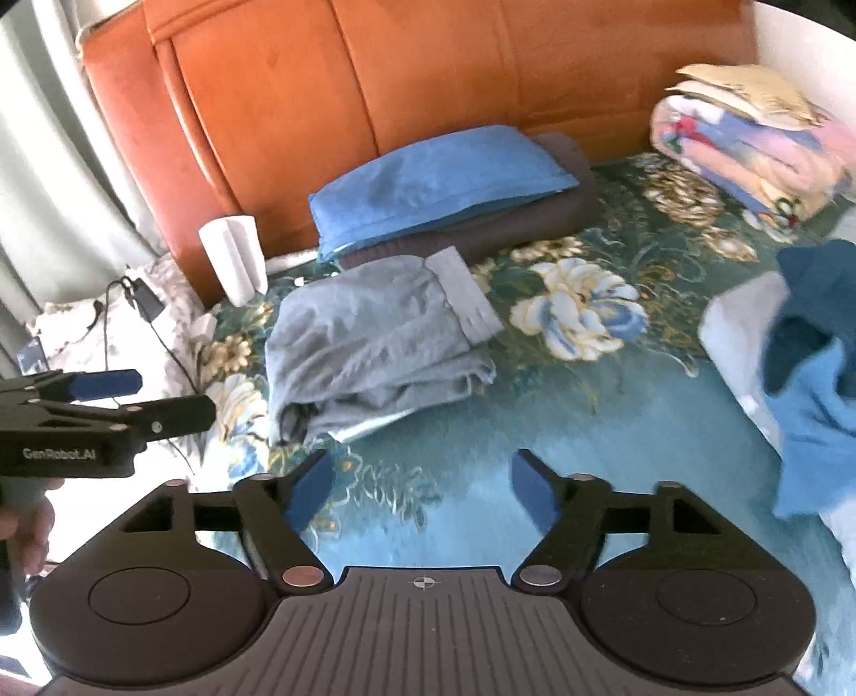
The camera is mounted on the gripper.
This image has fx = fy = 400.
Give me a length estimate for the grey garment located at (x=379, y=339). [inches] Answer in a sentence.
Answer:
My estimate is 10.3 inches.
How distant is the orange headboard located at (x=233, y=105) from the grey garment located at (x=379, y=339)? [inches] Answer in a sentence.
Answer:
I'd say 19.0 inches.
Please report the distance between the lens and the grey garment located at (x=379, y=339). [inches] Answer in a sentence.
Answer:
It's roughly 17.3 inches from the lens.
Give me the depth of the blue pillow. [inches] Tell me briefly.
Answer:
Somewhere near 22.2 inches.
